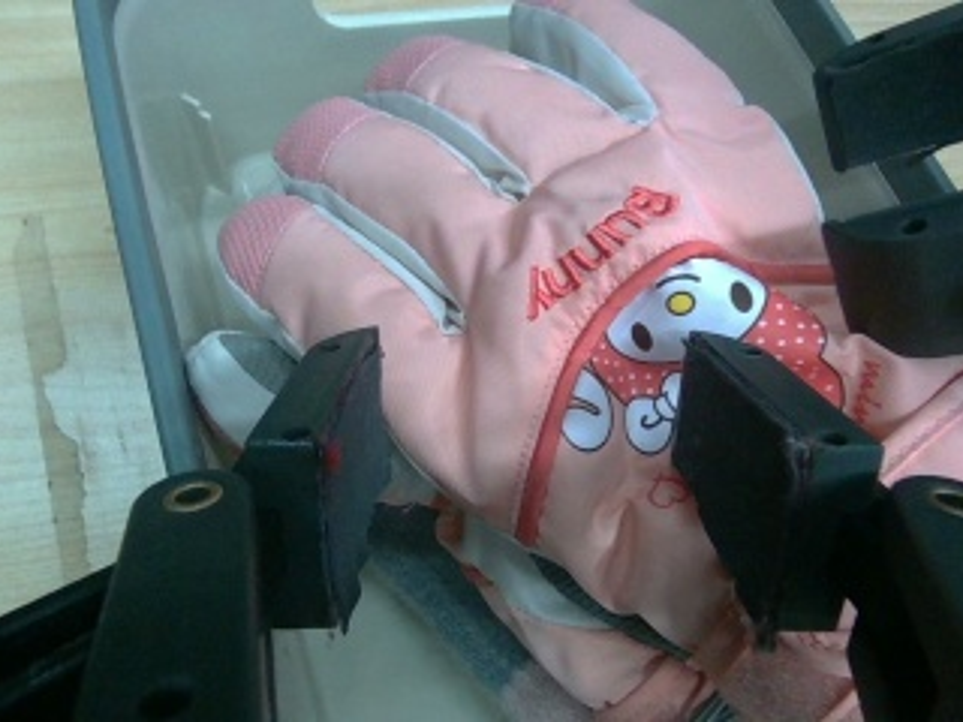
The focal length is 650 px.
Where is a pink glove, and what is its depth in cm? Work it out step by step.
Location: (546, 215)
Endpoints: (508, 533), (806, 182)
Size in the image = √((806 − 508)² + (533 − 182)²) = 460 px
Actual size ≈ 7.4 cm
Distance = focal length × actual size ÷ size in the image = 650 × 7.4 ÷ 460 = 10.5 cm
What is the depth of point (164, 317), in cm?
10.9
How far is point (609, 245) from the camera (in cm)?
9.4
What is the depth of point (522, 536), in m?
0.095
